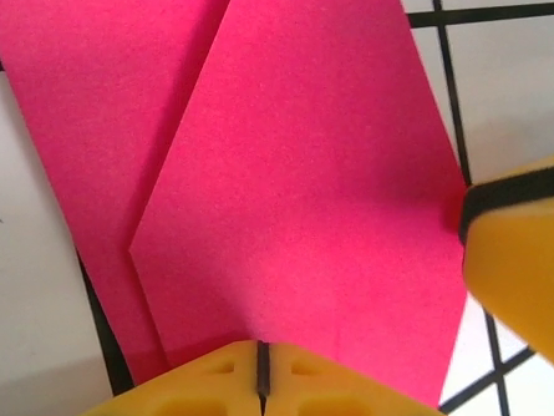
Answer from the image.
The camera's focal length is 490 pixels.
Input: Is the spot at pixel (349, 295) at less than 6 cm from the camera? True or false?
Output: false
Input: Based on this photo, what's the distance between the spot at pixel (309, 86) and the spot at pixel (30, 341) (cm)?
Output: Looks like 7.1 cm.
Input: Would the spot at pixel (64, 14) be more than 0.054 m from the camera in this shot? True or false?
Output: true
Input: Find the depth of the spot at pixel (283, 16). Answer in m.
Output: Approximately 0.101 m.
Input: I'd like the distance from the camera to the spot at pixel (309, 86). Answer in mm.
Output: The spot at pixel (309, 86) sits about 104 mm away.
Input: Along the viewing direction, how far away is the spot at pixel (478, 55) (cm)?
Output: 13.8 cm.
